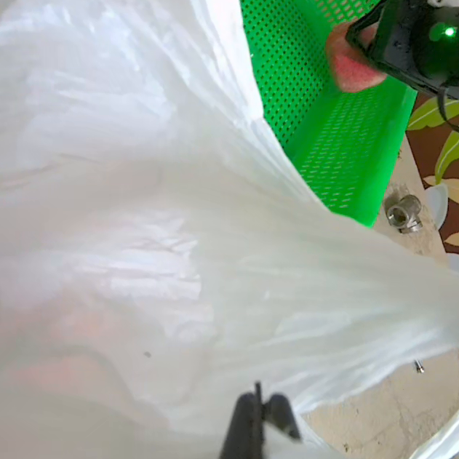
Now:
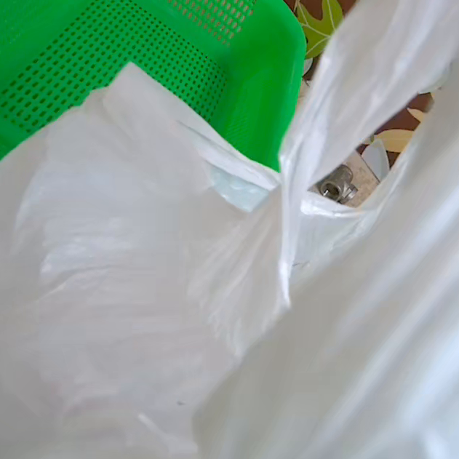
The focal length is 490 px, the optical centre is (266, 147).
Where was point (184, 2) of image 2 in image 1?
out of view
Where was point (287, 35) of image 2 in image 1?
hidden
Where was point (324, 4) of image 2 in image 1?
hidden
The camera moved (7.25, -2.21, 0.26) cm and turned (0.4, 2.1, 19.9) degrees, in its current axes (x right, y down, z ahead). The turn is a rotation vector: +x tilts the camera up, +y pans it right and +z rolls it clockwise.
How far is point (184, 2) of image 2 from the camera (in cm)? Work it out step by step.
Same point in image 1: out of view, so can't triangulate
Estimated depth ≈ 58.9 cm
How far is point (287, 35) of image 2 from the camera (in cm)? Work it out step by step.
Same point in image 1: hidden, so can't triangulate
Estimated depth ≈ 56.5 cm
